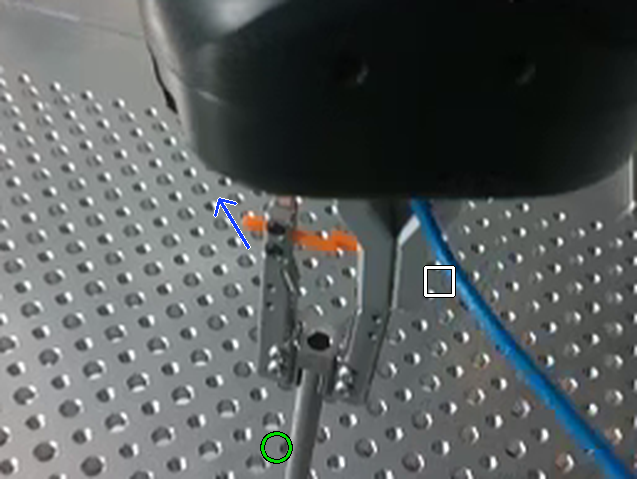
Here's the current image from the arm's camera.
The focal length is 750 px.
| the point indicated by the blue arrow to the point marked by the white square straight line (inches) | 4.8 |
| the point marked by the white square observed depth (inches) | 14.7 |
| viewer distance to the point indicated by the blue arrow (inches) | 15.7 |
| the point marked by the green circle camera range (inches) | 12.0 |
